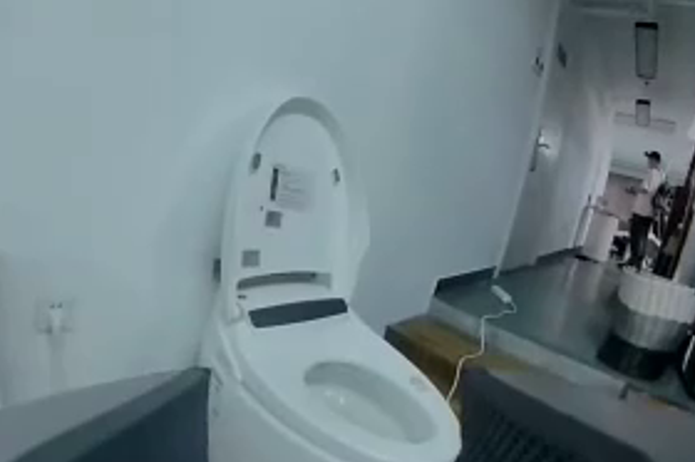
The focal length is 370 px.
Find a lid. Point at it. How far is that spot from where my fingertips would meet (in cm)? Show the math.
Where the fingertips would meet: at (361, 368), depth ≈ 11.0 cm
Lid: at (294, 212), depth ≈ 93.3 cm
Forward = object depth − fingertip depth = 93.3 − 11.0 = 82.3 cm
Right of the fingertips ≈ -11.2 cm
Down from the fingertips ≈ -1.3 cm
Total distance = √(forward² + right² + down²) = √(82.3² + (-11.2)² + (-1.3)²) = 83.1 cm
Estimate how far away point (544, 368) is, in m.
1.42
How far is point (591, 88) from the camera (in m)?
3.74
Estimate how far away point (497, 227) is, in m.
2.31
